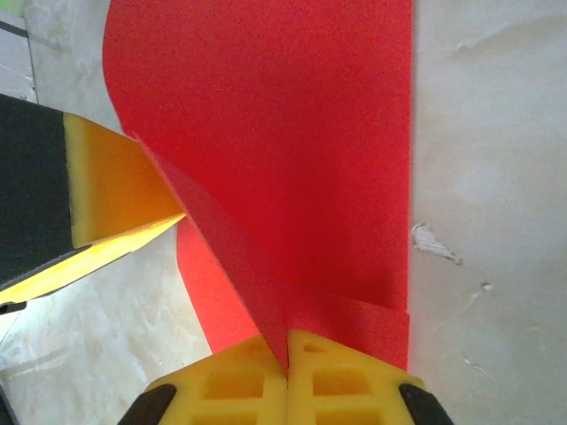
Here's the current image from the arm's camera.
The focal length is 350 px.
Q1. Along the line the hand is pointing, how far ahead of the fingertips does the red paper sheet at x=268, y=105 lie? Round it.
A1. 5 centimetres

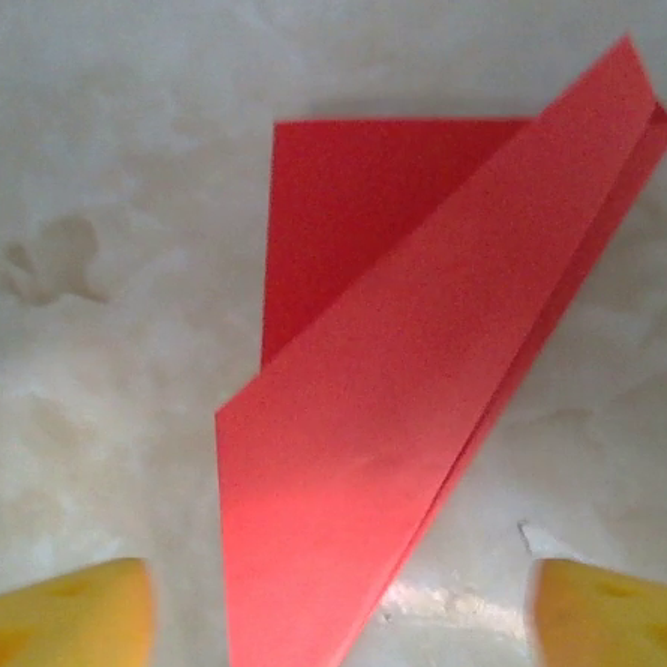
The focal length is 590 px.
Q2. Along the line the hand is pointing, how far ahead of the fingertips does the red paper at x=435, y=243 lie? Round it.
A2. 4 centimetres

